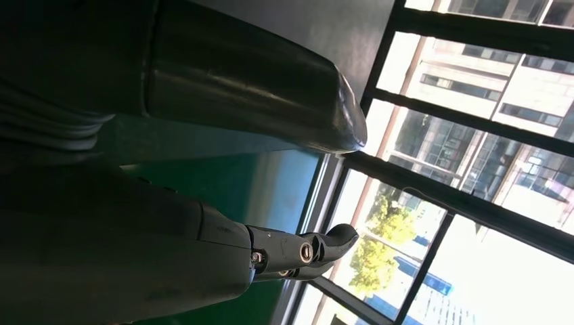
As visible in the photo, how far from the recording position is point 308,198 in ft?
2.922

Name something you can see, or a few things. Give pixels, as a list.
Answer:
- belt (224,183)
